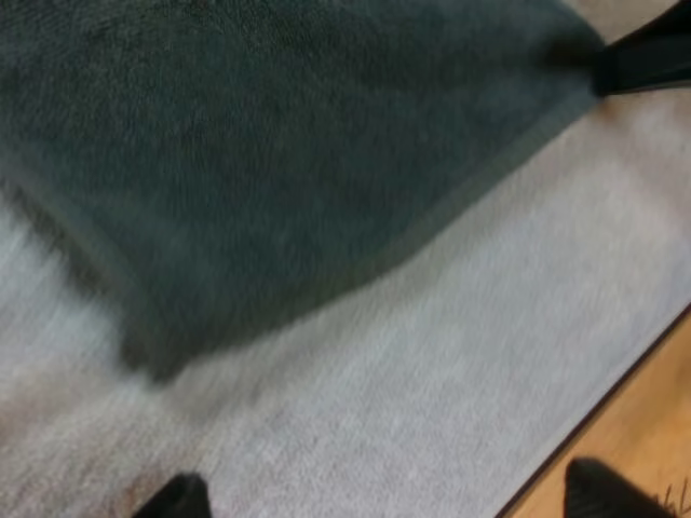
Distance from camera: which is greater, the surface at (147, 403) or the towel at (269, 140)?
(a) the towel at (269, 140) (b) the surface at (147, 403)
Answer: (a)
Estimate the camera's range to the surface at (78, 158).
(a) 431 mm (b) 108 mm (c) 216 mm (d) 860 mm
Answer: (c)
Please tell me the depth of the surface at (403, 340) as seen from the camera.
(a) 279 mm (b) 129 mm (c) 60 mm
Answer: (a)
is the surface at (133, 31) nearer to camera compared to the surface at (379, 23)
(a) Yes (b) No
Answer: (a)
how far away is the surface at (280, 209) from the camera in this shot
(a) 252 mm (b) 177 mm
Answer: (a)
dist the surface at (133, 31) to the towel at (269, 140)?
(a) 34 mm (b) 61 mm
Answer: (b)
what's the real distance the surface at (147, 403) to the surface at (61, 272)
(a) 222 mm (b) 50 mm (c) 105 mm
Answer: (b)
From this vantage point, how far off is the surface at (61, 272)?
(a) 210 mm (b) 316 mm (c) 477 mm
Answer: (a)
